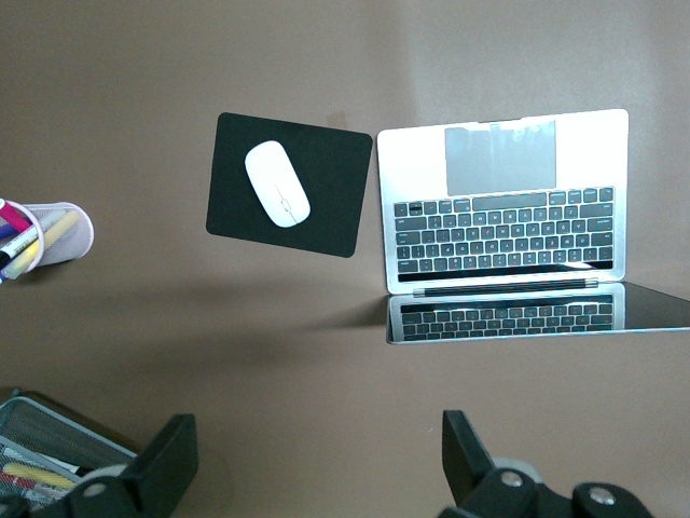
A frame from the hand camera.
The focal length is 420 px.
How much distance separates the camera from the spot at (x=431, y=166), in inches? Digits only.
20.7
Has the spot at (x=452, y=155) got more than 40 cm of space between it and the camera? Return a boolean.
True
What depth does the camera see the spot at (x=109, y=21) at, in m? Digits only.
0.539
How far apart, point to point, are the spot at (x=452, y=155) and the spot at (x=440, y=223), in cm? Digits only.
8.6
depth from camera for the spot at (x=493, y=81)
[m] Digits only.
0.509
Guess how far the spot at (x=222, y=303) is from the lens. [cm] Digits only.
58.2
